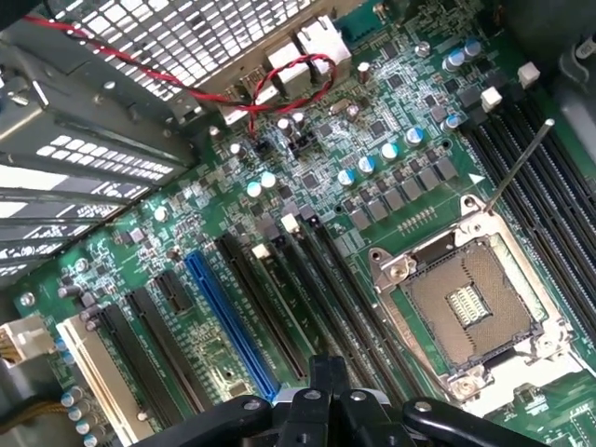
Input: Give the depth of the spot at pixel (357, 42) relative to the camera. Tell me briefly.
Output: It's about 7.8 inches away.
Input: Does the green motherboard at (307, 158) fall at a range of less than 4.4 inches from the camera?
Output: no
Input: Does the empty silver CPU socket at (466, 307) lie beyond 20 inches of the camera?
Output: no
Input: Check which of the spot at pixel (554, 201) and the spot at pixel (69, 386) is farther from the camera. Tell me briefly.
Output: The farther one is the spot at pixel (69, 386).
Input: Can you measure the spot at pixel (69, 386) to the empty silver CPU socket at (466, 307)? Tell me briefly.
Output: Around 9.4 inches, point to point.
Input: I want to know how far the spot at pixel (136, 297) is from the green motherboard at (307, 158). Tell me briefly.
Output: Roughly 4.9 inches in a straight line.
